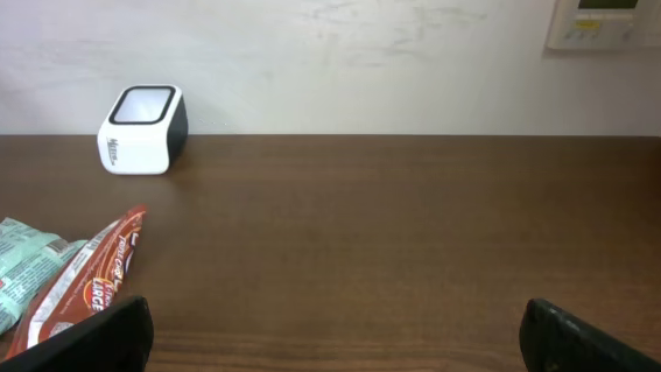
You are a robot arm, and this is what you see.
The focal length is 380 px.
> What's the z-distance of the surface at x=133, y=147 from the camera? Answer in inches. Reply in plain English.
Looking through the camera, the surface at x=133, y=147 is about 19.3 inches away.
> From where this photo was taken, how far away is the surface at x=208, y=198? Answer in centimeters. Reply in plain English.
The z-distance from the camera to the surface at x=208, y=198 is 45.9 centimeters.
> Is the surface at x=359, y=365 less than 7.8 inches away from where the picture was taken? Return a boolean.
false
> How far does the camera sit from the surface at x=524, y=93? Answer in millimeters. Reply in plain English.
From the lens, the surface at x=524, y=93 is about 596 millimeters away.
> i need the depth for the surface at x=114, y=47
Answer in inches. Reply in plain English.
In this image, the depth of the surface at x=114, y=47 is roughly 22.2 inches.
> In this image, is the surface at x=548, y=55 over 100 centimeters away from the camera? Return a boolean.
false
